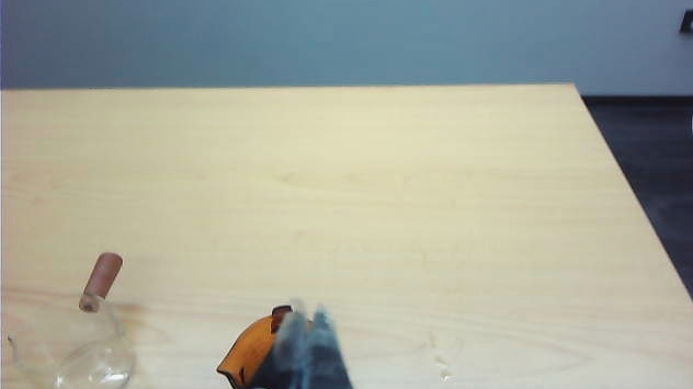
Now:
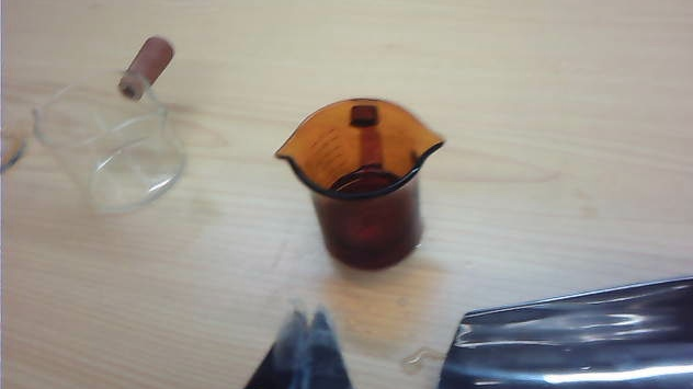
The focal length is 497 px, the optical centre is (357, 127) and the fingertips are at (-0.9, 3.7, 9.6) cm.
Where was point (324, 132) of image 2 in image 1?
[252, 342]
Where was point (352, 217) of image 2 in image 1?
out of view
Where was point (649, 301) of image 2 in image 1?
out of view
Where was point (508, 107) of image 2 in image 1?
[390, 287]
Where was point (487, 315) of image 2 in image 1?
out of view
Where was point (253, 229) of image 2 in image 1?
out of view
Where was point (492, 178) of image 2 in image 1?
[380, 352]
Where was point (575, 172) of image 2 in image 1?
[435, 342]
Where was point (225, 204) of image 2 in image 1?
out of view
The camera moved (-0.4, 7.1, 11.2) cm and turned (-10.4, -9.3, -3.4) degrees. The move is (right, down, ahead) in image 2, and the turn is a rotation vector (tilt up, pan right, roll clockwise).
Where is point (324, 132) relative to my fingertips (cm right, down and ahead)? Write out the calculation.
Match in image 1: (252, 342)
Lens distortion: small
With the camera's turn undone = (252, 342) rotated by (10.4, 9.3, 3.4) degrees = (329, 235)
Parallax in y = 235 - 132 = 103 px
Pixels from centre = 235 - 127 = 108 px
Depth = (focal length * move down - pixels from centre * move ahead) / parallax = (497 * 7.1 - 108 * 11.2) / 103 = (3528.7 - 1209.6) / 103 = 2319.1 / 103 = 22.5 cm
Right of the camera = (x - centre x) * depth / focal length = (324 - 357) * 22.5 / 497 = -1.5 cm
Down from the camera = (y - centre y) * depth / focal length = (132 - 127) * 22.5 / 497 = 0.2 cm
Offset = (right, down, depth) - fingertips = (-1.5, 0.2, 22.5) - (-0.9, 3.7, 9.6) = (-0.6, -3.5, 12.9) cm
Between the fingers? no
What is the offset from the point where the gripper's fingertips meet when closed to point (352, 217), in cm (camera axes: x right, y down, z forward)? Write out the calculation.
Match in image 1: out of view, so can't triangulate
Depth by eye: about 20.7 cm
Right of the camera = (x - centre x) * depth / focal length = (352 - 357) * 20.7 / 497 = -0.2 cm
Down from the camera = (y - centre y) * depth / focal length = (217 - 127) * 20.7 / 497 = 3.7 cm
Offset = (right, down, depth) - fingertips = (-0.2, 3.7, 20.7) - (-0.9, 3.7, 9.6) = (0.7, 0.0, 11.1) cm
Between the fingers? no
